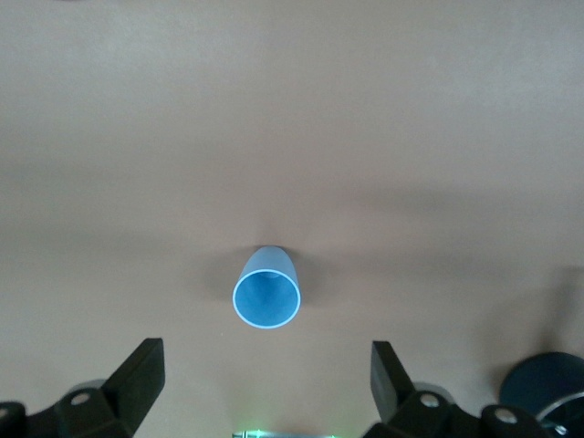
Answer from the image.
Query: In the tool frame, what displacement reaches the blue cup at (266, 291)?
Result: Left by 2.4 cm, down by 7.7 cm, forward by 32.1 cm.
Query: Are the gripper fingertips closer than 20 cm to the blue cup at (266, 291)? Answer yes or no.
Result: No.
